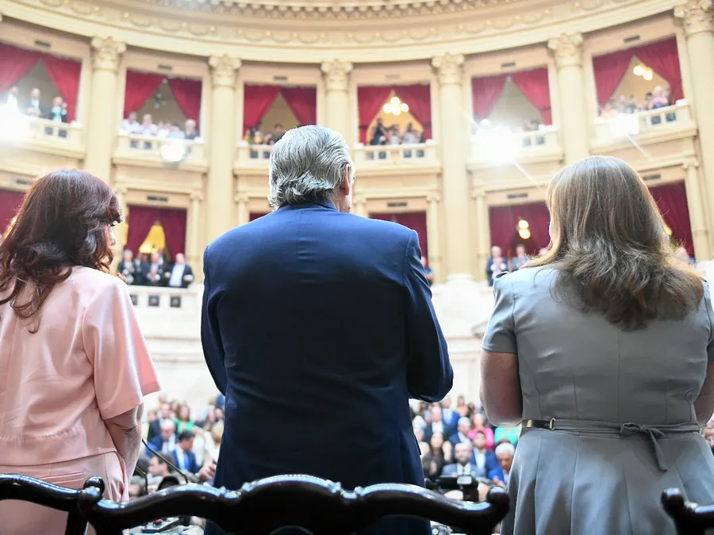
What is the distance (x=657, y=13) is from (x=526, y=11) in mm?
2882

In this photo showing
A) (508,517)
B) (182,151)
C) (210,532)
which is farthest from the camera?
(182,151)

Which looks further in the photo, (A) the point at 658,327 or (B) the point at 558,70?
(B) the point at 558,70

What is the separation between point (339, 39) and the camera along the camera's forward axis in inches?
662

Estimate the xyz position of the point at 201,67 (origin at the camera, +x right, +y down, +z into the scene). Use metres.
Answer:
(-3.98, -5.09, 16.46)

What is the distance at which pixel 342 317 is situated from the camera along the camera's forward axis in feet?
5.50

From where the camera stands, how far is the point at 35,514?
5.21 ft

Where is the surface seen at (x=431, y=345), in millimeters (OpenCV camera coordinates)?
(196, 208, 1737)

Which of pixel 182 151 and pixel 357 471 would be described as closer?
pixel 357 471

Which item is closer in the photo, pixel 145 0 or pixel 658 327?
pixel 658 327

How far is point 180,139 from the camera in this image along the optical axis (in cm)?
1574

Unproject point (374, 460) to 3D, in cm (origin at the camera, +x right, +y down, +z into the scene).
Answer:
(4, 47, 160)

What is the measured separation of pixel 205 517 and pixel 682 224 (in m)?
15.6

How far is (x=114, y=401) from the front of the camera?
1781 millimetres

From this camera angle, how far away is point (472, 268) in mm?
15659

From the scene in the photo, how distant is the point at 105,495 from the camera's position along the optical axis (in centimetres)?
173

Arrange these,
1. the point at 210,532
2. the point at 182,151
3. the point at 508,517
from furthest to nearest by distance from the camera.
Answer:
1. the point at 182,151
2. the point at 508,517
3. the point at 210,532

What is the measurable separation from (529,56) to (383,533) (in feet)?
53.8

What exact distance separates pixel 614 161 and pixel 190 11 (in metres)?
16.1

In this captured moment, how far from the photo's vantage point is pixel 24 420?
172 centimetres

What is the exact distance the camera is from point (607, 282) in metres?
1.74

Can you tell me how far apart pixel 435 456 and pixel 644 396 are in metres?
7.20

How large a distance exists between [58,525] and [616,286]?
1.55 meters
